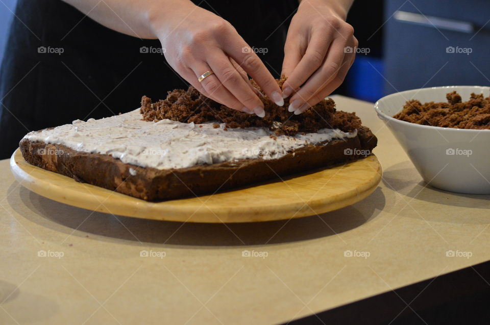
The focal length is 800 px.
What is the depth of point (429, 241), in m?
0.761
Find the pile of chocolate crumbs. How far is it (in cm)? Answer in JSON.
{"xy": [234, 118], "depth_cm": 88.6}
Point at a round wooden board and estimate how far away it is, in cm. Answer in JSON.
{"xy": [217, 205], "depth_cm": 74.7}
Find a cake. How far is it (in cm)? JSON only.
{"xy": [196, 145], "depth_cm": 80.5}
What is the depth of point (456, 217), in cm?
81.5
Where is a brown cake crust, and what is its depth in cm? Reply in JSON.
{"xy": [193, 174], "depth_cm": 76.3}
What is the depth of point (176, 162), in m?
0.767
